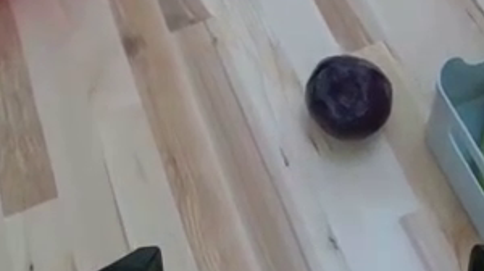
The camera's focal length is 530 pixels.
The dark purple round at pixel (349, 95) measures 6 cm across.
